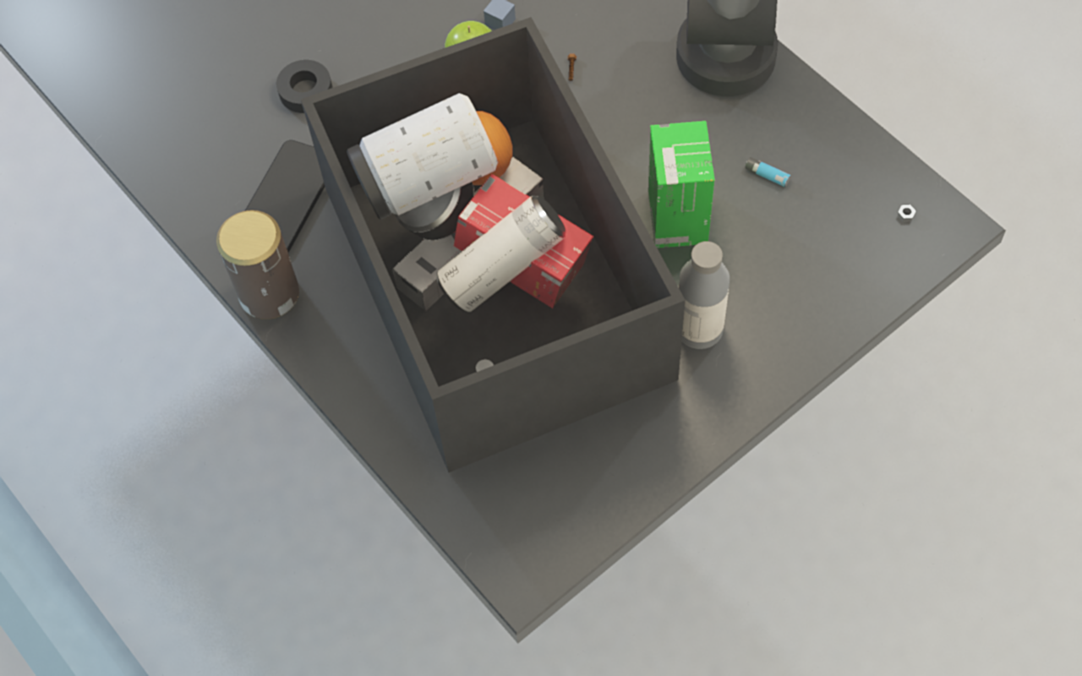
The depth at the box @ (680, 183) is 1.65m.
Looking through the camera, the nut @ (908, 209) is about 1.76m away.
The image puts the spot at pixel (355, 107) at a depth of 1.69m.
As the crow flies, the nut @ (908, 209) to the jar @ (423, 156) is 0.55m.
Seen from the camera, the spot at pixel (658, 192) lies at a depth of 1.66m.
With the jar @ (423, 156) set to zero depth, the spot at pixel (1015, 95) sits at 1.16m.
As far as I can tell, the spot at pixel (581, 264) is 1.67m from the camera.
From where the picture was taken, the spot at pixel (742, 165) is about 1.80m away.
